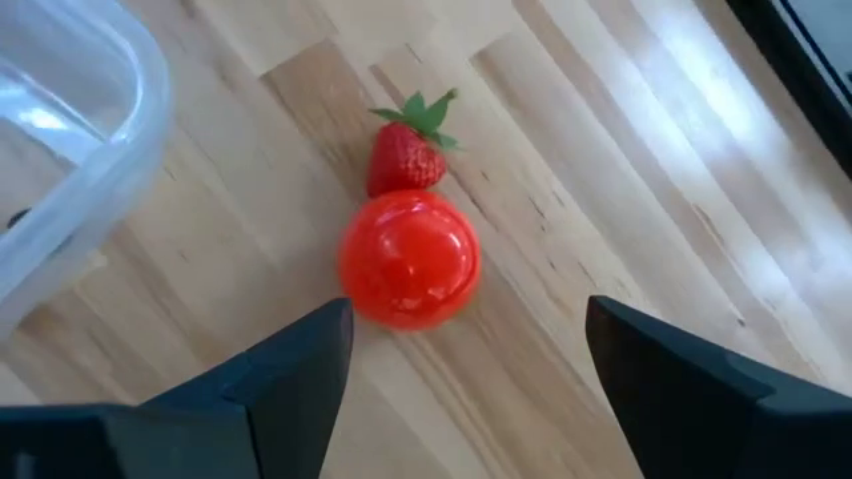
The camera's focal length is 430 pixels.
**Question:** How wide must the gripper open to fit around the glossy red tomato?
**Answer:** 5 cm.

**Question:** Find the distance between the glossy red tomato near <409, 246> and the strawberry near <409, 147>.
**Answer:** 4 cm.

